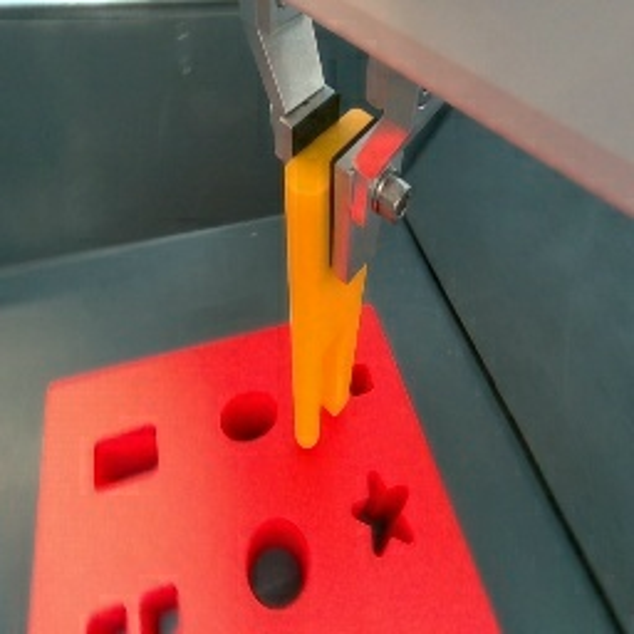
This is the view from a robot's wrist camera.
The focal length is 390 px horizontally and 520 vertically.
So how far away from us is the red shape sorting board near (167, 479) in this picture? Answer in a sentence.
The distance from the camera to the red shape sorting board near (167, 479) is 8.8 inches.
